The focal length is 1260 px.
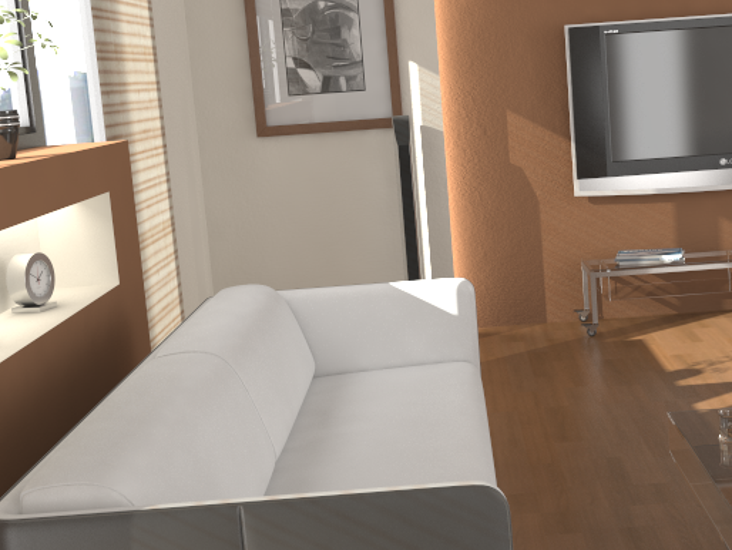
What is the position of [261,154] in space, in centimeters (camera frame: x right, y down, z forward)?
(-52, -60, 640)

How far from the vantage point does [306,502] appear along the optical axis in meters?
2.19

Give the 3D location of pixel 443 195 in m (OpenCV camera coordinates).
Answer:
(0.39, -0.40, 6.38)

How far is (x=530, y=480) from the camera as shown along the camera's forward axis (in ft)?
13.7

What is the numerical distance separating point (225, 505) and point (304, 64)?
14.3ft

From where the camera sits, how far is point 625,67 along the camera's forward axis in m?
6.38

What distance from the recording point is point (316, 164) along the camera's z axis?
6.39 meters

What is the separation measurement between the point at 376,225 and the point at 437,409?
2.79 meters

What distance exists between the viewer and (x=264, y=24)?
248 inches

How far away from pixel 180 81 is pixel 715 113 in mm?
2698

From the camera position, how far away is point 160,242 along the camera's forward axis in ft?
17.6

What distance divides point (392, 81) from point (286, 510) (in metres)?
4.32

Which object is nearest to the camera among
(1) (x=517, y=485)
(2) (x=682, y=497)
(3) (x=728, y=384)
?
(2) (x=682, y=497)

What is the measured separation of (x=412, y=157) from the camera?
6.16 meters

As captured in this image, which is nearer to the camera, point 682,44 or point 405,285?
point 405,285

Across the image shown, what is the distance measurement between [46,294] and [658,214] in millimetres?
3649

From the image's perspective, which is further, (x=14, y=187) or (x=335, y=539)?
(x=14, y=187)

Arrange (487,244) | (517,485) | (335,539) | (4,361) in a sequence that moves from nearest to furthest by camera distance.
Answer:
(335,539)
(4,361)
(517,485)
(487,244)

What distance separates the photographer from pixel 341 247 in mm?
6454

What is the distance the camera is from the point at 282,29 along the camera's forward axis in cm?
629

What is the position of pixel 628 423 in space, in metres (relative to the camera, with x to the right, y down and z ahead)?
(0.99, 0.56, 4.72)

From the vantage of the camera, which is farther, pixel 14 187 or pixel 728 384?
pixel 728 384

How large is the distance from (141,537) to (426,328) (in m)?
2.22
